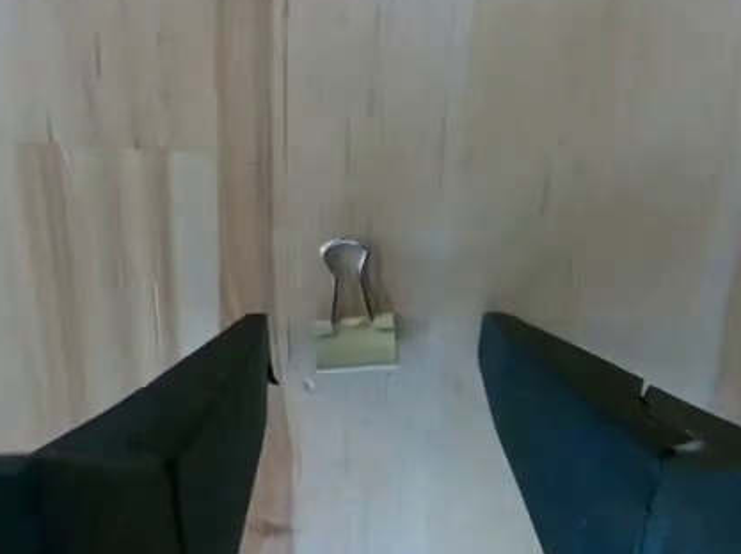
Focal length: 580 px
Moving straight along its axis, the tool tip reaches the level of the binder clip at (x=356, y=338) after 5mm.
